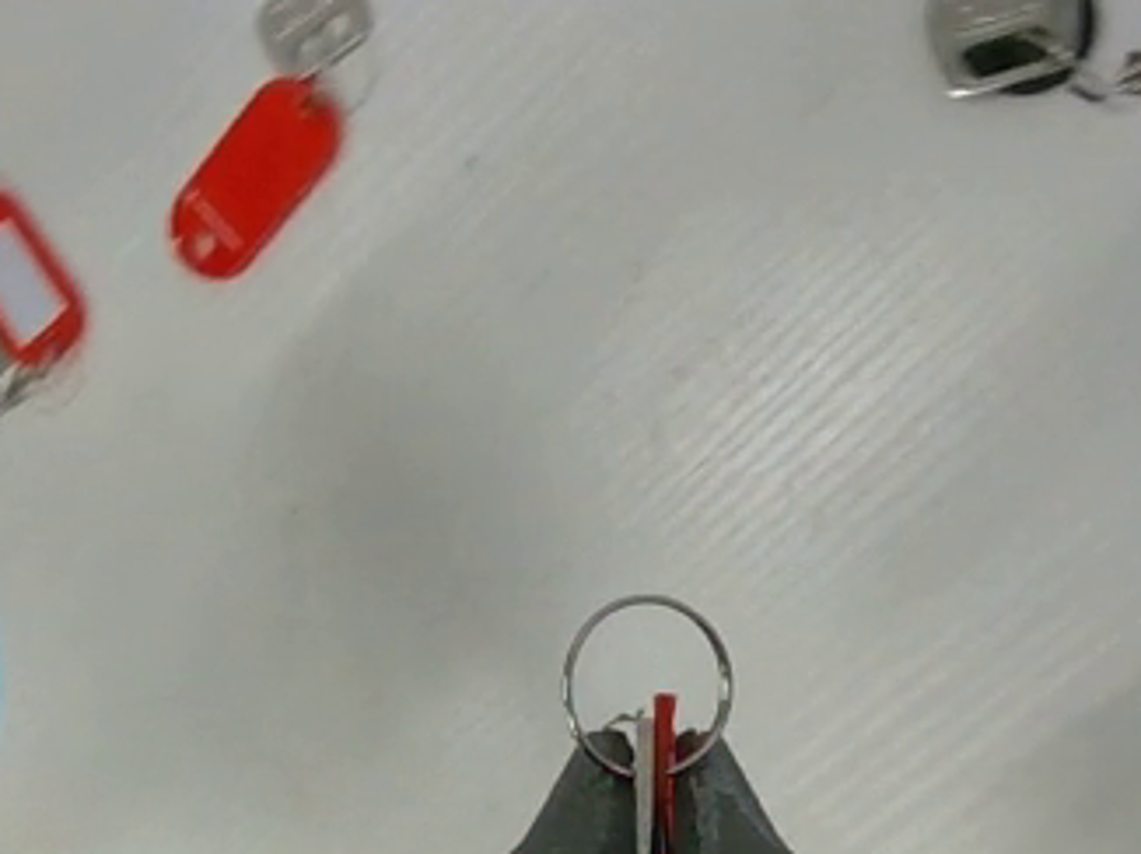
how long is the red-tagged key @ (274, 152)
4.8 cm

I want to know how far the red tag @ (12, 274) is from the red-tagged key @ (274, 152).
7.8 cm

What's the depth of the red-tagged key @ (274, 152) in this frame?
28.2 cm

